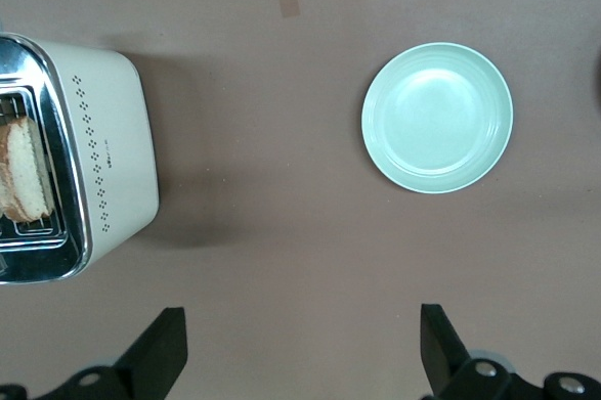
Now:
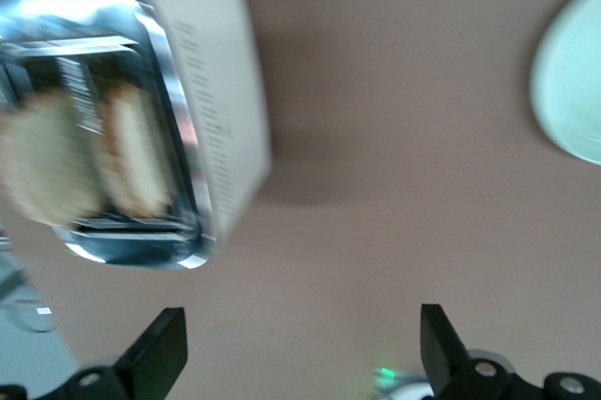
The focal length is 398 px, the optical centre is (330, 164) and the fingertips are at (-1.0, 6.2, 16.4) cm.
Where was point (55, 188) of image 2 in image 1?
out of view
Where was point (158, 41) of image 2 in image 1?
[50, 85]
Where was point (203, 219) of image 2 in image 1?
[74, 227]
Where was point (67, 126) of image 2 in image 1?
out of view
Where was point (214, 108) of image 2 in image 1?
[94, 140]
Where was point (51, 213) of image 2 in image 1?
out of view
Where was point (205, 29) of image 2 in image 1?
[92, 82]
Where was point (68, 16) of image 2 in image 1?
out of view
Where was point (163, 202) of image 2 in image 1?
[40, 210]
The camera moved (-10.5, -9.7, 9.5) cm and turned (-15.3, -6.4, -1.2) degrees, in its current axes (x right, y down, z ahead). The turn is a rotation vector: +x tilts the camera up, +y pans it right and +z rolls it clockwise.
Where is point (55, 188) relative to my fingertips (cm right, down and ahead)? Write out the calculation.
Same point in image 1: out of view, so can't triangulate
Depth ≈ 30.0 cm
Right of the camera ≈ -21.0 cm
Down from the camera ≈ 1.8 cm
Offset = (right, down, depth) − fingertips = (-21.0, 1.8, 30.0) − (-1.0, 6.2, 16.4) = (-20.0, -4.4, 13.6) cm
Would closing now pinch that exact spot? no
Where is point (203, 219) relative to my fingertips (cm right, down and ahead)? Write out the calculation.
Same point in image 1: (74, 227)
Lens distortion: small
With the camera's turn undone = (74, 227) rotated by (15.3, 6.4, 1.2) degrees = (134, 115)
Parallax in y = 115 − 219 = -104 px
Pixels from centre = 115 − 164 = -49 px
Depth = (focal length × move down − pixels from centre × move ahead) / parallax = (398 × (-9.7) − (-49) × 9.5) / (-104) = (-3860.6 − (-465.5)) / (-104) = -3395.1 / (-104) = 32.6 cm
Right of the camera = (x − centre x) × depth / focal length = (203 − 330) × 32.6 / 398 = -10.4 cm
Down from the camera = (y − centre y) × depth / focal length = (219 − 164) × 32.6 / 398 = 4.5 cm
Offset = (right, down, depth) − fingertips = (-10.4, 4.5, 32.6) − (-1.0, 6.2, 16.4) = (-9.4, -1.7, 16.2) cm
Would closing now pinch that exact spot? no
